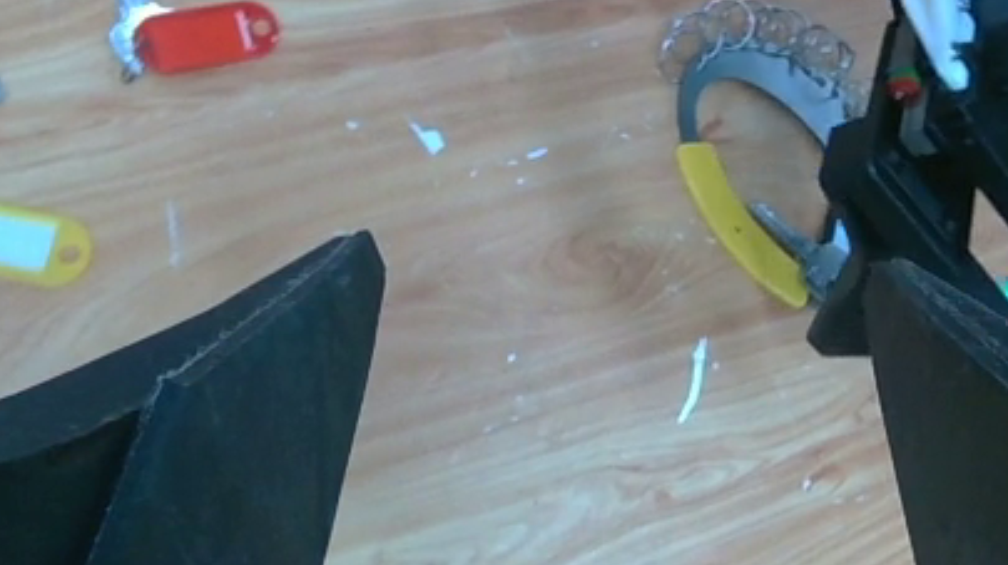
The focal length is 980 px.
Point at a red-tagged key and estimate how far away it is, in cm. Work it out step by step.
Position in the image: (205, 36)
Edge pixels: (135, 47), (276, 27)
Span in the image = √((276 − 135)² + (47 − 27)²) = 142 px
Real span ≈ 4.7 cm
Depth = focal length × real span ÷ span in the image = 980 × 4.7 ÷ 142 = 32.4 cm
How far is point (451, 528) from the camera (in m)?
0.331
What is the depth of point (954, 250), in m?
0.264
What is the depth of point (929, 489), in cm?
11.9
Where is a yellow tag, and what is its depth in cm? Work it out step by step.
Position in the image: (720, 207)
Edge pixels: (681, 144), (797, 306)
Span in the image = √((797 − 681)² + (306 − 144)²) = 199 px
Real span ≈ 8.1 cm
Depth = focal length × real span ÷ span in the image = 980 × 8.1 ÷ 199 = 39.9 cm
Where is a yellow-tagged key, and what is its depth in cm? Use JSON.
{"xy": [41, 247], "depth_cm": 30.6}
